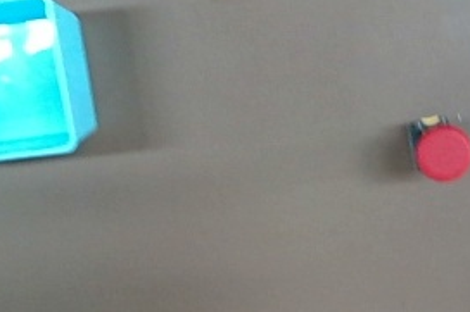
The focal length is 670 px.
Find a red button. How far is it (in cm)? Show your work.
Pixel: (443, 152)
Edge pixels: (444, 124), (444, 181)
Size in the image = 181 - 124 = 57 px
Physical size ≈ 3.8 cm
Distance = focal length * physical size / size in the image = 670 * 3.8 / 57 = 44.7 cm
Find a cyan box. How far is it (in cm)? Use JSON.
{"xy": [83, 93], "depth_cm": 49.5}
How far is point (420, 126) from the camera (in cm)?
49.8
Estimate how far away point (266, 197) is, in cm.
53.6
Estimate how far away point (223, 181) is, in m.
0.534
